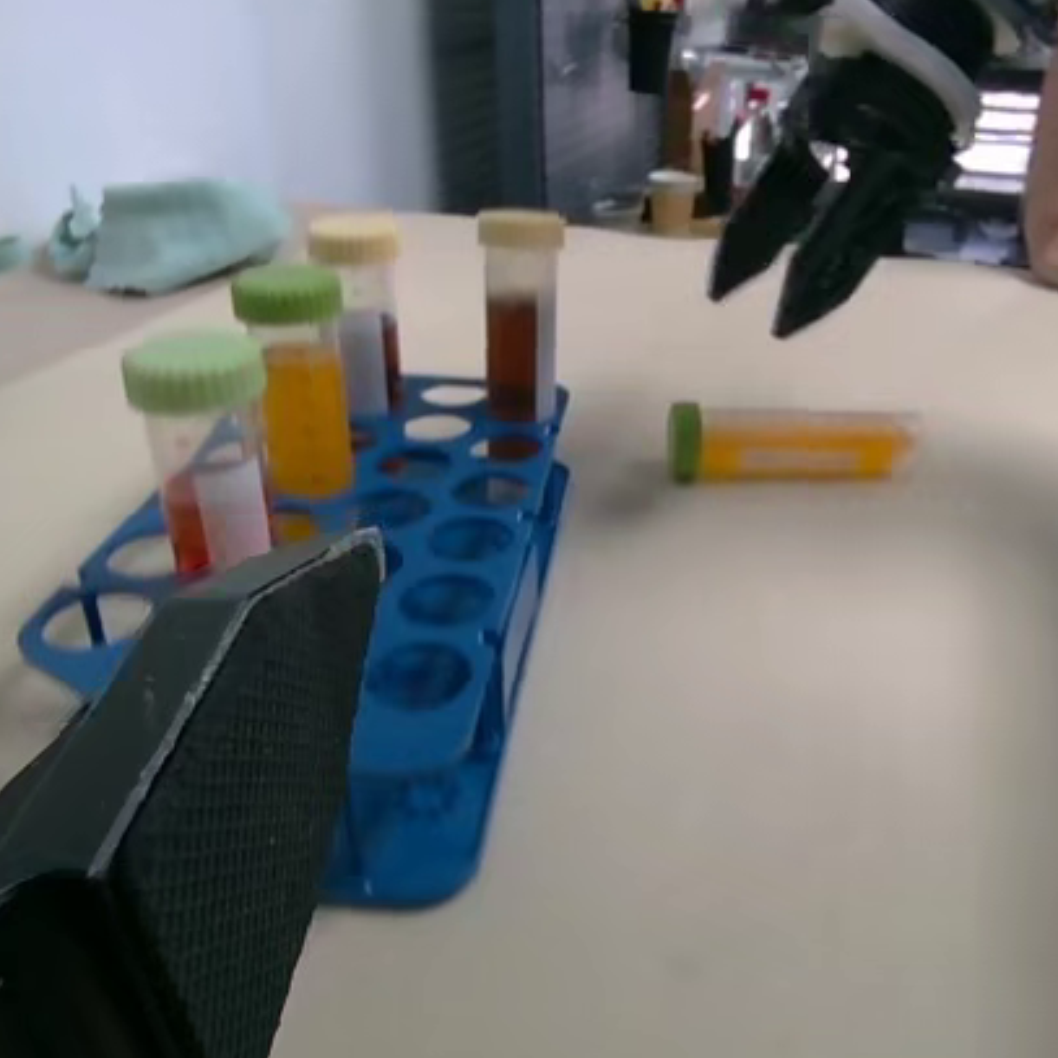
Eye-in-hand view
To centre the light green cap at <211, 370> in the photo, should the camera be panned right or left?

left

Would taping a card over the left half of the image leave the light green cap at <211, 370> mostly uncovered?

no

